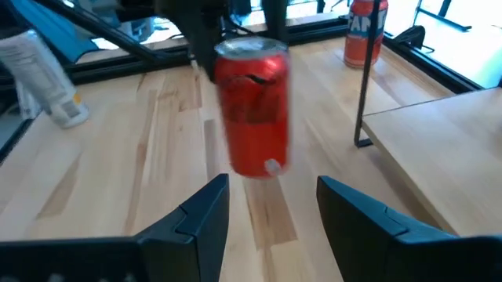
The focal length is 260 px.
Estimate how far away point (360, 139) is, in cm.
34.9
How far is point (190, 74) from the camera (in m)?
0.55
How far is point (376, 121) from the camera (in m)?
0.31
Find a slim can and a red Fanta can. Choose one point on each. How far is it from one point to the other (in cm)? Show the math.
Slim can: pixel (30, 62), depth ≈ 36.5 cm
Red Fanta can: pixel (252, 69), depth ≈ 19.3 cm
Difference in the image plane ≈ 33.0 cm
Depth difference = 36.5 - 19.3 = 17.2 cm
Total distance = √(difference in the image plane² + depth difference²) = √(33.0² + 17.2²) = 37.2 cm
